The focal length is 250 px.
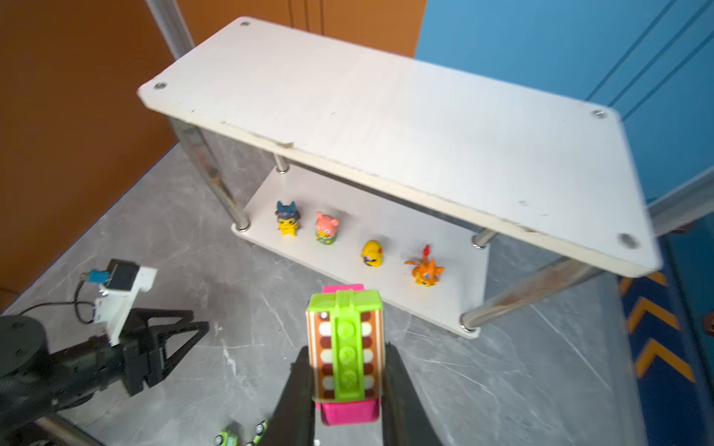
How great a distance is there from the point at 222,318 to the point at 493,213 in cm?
49.8

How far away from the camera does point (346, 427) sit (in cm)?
40.6

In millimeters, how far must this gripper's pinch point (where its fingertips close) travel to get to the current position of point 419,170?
171

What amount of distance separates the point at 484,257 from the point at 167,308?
0.634m

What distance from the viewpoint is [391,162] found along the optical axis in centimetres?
23.0

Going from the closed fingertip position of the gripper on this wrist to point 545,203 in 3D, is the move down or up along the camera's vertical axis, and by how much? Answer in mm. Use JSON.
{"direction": "up", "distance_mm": 60}

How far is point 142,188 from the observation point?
2.087 feet

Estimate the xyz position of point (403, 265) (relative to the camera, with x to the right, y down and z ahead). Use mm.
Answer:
(105, 91, 482)

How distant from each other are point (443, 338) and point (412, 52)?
532 mm

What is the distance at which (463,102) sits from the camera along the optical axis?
11.11 inches

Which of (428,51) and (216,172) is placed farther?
(428,51)

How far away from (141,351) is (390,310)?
393mm

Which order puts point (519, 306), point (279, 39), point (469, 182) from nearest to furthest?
1. point (469, 182)
2. point (519, 306)
3. point (279, 39)

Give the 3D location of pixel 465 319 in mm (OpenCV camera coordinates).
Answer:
(195, 163, 420)

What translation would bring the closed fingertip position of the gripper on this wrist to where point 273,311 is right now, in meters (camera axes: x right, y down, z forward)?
(-0.148, 0.127, 0.401)

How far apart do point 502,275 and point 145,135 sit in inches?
37.24

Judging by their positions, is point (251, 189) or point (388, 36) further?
point (251, 189)

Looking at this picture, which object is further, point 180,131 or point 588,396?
point 588,396

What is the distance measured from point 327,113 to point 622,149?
29.9cm

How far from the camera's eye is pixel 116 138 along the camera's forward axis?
60.9 cm

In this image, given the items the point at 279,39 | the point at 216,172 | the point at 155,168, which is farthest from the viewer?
the point at 155,168

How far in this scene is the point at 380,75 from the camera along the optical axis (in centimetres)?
30.6

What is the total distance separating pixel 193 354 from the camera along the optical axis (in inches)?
17.88

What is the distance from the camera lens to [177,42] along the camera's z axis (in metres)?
0.673

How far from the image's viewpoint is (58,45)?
473 millimetres

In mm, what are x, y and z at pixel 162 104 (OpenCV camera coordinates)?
(-200, -112, 269)

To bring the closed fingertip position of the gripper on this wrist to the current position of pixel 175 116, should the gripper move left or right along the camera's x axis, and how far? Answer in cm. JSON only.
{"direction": "left", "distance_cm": 18.8}
